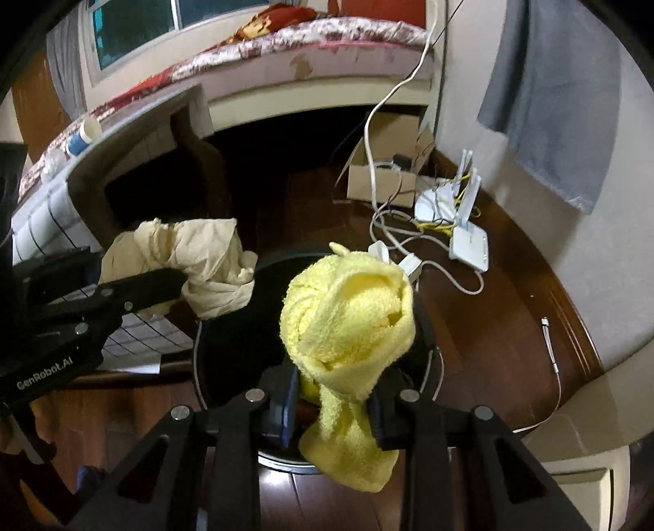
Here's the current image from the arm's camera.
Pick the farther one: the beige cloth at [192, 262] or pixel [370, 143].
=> pixel [370, 143]
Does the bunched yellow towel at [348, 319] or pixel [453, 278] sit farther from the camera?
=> pixel [453, 278]
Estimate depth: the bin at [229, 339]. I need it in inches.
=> 11
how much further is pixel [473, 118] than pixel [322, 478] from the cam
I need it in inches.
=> 9
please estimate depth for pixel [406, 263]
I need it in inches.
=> 19
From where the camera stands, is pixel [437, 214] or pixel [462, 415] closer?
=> pixel [462, 415]
